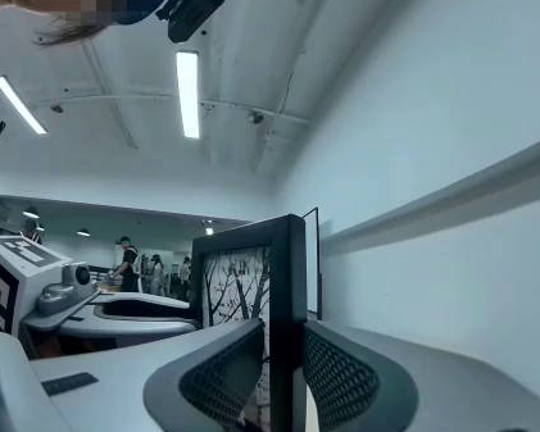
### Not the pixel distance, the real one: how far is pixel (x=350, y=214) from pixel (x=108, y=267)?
Around 5.16 m

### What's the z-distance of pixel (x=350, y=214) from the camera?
Around 1.35 m

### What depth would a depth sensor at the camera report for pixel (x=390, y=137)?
Around 1.00 m

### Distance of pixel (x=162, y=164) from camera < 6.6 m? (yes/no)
Yes

